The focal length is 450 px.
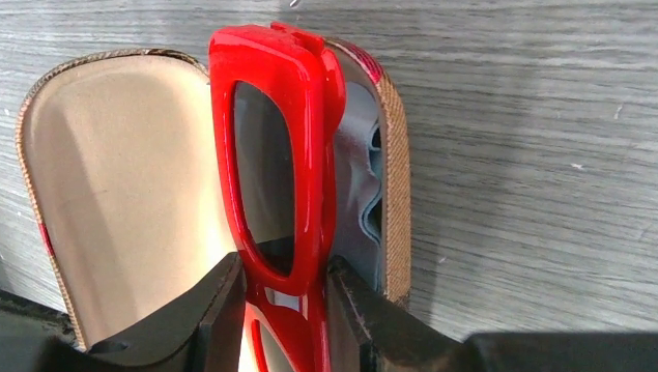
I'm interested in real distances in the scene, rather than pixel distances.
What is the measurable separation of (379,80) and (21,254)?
301 mm

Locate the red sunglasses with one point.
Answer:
[273, 112]

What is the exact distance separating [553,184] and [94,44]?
0.176 m

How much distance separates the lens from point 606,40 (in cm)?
10.2

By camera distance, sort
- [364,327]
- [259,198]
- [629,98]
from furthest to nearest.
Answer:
[259,198] → [629,98] → [364,327]

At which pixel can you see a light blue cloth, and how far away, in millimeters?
(361, 184), 112 millimeters

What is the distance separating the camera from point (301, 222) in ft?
0.354

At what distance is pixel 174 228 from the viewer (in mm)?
133

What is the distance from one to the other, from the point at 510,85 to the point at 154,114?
9.1cm

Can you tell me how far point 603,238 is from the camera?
0.116 metres

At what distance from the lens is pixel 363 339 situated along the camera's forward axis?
0.077 m

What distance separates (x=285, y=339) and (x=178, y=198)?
5.1 centimetres

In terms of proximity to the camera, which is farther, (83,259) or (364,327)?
(83,259)

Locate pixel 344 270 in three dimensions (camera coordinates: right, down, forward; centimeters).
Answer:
(0.4, 2.3, 12.1)

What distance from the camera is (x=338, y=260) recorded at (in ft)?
0.416

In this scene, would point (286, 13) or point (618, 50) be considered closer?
point (618, 50)

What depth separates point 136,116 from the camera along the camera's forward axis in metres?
0.118

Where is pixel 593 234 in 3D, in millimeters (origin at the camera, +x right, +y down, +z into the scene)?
(66, 12, 117)

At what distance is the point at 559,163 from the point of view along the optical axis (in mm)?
115

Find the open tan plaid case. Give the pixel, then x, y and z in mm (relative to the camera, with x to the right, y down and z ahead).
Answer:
[123, 174], at (-58, -3, 122)
